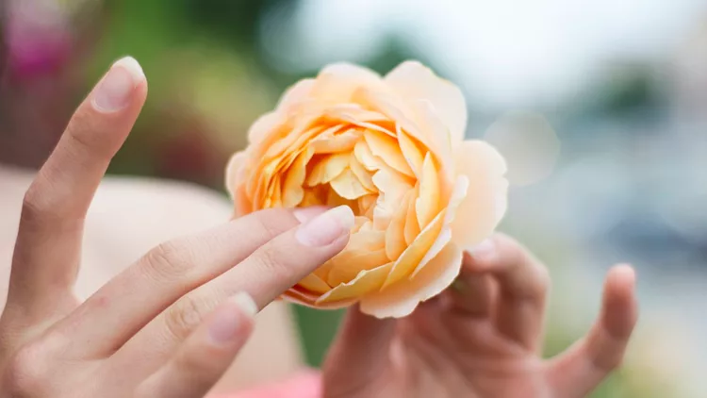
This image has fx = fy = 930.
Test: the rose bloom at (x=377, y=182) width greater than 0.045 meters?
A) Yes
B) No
A
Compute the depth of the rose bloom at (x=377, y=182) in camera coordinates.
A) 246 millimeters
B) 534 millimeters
A
